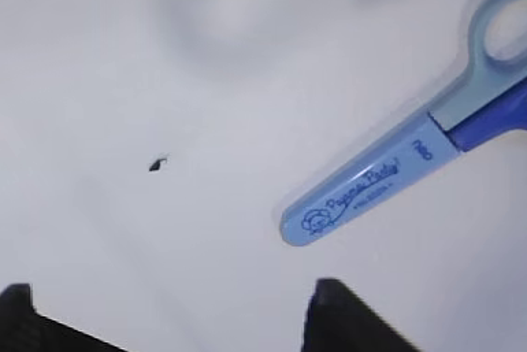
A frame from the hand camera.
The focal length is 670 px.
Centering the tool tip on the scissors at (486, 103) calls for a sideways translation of 10.4cm right.
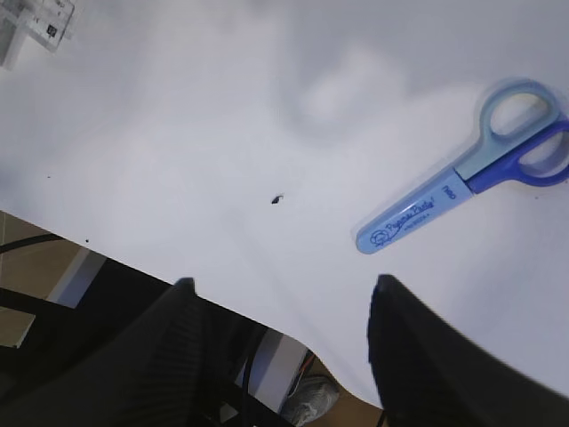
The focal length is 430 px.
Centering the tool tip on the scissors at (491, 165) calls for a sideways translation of 10.5cm right.
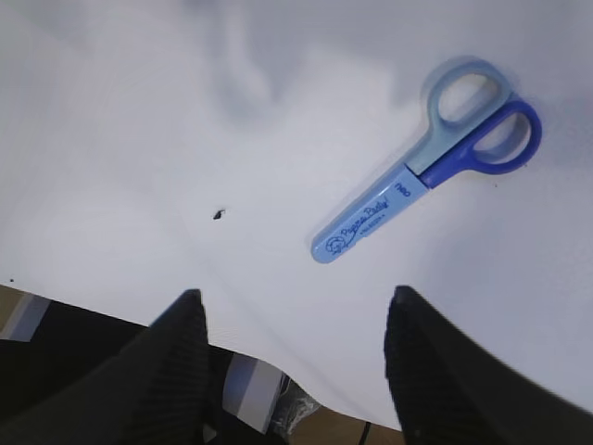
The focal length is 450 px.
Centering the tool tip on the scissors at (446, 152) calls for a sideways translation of 7.1cm right.
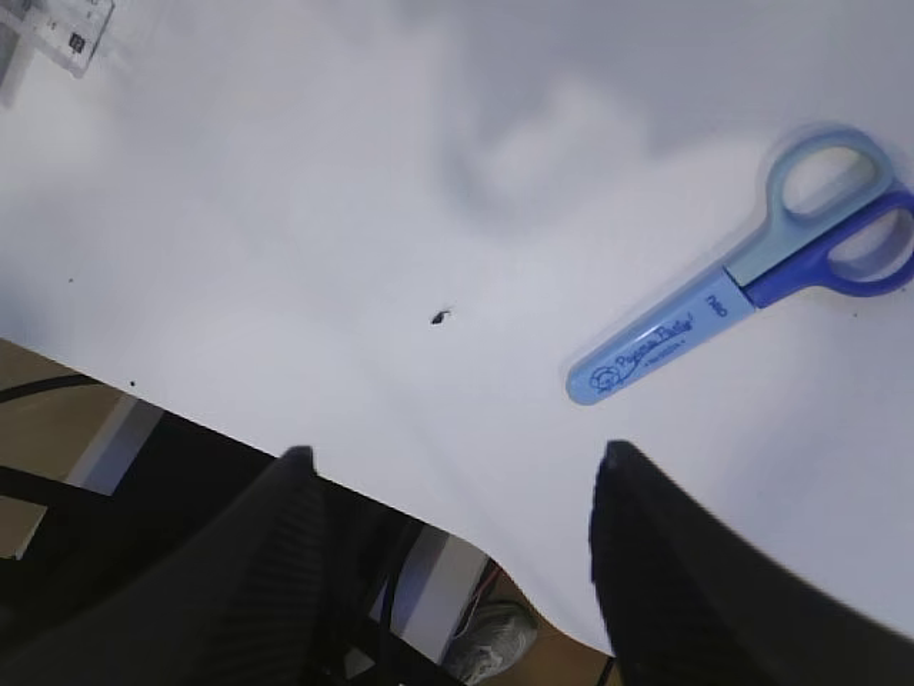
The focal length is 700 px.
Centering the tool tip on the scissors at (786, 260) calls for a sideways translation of 10.5cm right.
